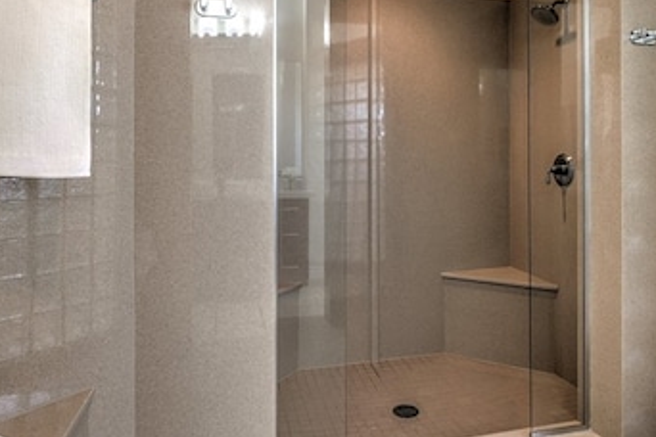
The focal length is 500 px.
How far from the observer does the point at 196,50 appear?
1.46 meters

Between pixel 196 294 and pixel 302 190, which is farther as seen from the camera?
pixel 302 190

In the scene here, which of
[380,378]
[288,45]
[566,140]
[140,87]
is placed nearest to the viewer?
[140,87]

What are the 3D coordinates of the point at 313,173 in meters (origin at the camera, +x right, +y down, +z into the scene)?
(-0.05, -0.17, 1.87)

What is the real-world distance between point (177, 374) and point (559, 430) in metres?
1.51

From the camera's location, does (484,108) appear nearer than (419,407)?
No

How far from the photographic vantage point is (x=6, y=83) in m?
1.03

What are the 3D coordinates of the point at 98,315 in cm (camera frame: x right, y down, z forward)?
(-60, 25, 138)

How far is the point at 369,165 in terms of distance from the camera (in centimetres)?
272

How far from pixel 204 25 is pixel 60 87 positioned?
1.58 feet

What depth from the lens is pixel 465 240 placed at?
9.83 ft

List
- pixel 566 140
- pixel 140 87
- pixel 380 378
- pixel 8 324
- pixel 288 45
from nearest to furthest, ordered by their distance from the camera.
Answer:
pixel 8 324 < pixel 140 87 < pixel 288 45 < pixel 566 140 < pixel 380 378

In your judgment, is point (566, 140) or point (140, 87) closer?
point (140, 87)

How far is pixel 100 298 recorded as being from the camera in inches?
54.5

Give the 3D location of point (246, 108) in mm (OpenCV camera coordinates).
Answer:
(-238, -331, 1500)

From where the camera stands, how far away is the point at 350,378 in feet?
8.48

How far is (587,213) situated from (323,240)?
1065 millimetres

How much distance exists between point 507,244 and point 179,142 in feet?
7.34

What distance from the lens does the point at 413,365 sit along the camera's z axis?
276 centimetres

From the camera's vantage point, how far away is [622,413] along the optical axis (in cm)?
183

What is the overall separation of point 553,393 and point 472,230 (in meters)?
1.12

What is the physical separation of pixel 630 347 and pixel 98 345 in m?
1.80

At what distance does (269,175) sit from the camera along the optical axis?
5.00 feet
